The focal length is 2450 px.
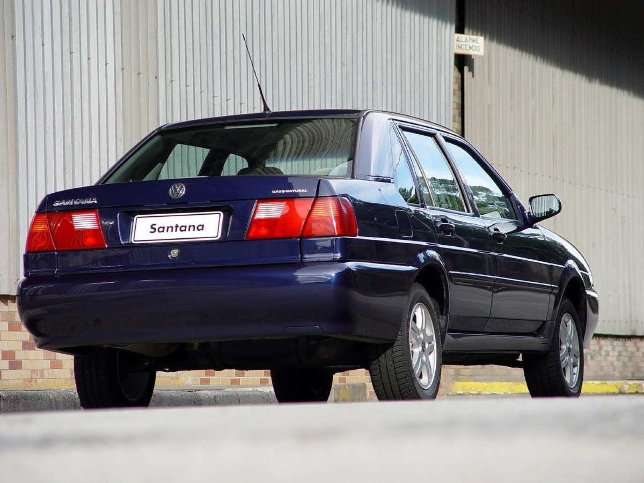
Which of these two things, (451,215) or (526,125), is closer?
(451,215)

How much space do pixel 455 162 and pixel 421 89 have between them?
1574cm

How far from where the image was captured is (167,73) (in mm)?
22547

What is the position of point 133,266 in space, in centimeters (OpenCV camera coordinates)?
(-82, 11, 1070)

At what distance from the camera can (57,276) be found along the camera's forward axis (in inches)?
433

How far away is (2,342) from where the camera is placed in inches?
742

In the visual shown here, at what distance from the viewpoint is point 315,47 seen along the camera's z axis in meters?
26.1

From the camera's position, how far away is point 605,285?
3531 centimetres

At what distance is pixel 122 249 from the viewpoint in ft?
35.4

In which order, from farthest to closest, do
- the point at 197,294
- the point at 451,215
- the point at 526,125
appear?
the point at 526,125, the point at 451,215, the point at 197,294

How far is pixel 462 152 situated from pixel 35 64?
6607mm

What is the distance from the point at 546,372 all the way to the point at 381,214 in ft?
13.9

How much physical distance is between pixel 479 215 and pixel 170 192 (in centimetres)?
338

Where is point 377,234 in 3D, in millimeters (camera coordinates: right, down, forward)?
(242, -29, 10789)

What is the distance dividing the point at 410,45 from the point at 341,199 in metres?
18.9

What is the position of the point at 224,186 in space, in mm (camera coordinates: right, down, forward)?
(-421, -237, 10641)

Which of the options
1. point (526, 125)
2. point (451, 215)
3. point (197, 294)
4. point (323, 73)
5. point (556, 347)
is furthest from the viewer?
point (526, 125)

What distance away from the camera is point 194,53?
75.8 ft

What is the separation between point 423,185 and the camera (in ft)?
40.9

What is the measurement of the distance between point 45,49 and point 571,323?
6.20 metres

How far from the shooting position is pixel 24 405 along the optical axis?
48.1 ft

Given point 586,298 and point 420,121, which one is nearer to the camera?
point 420,121
